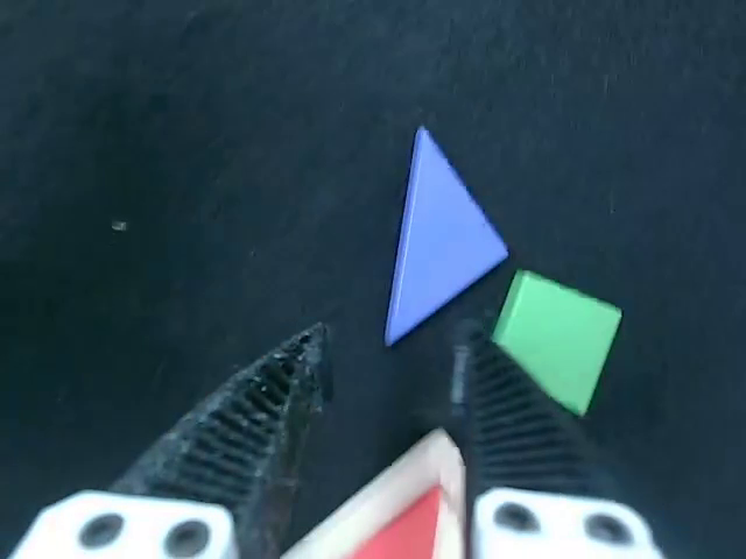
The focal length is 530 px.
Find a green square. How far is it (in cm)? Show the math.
Position in the image: (560, 338)
Edges: (498, 320), (604, 363)
Size in pixels = sqrt((604 - 498)^2 + (363 - 320)^2) = 114 px
Actual size ≈ 4.0 cm
Distance = focal length * actual size / size in pixels = 530 * 4.0 / 114 = 18.6 cm
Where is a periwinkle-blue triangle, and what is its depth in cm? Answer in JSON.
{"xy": [443, 245], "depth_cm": 17.7}
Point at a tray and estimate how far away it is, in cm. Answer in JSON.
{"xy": [408, 478], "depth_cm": 17.5}
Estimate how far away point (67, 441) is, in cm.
16.5
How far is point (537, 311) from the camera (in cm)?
17.7
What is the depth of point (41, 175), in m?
0.16
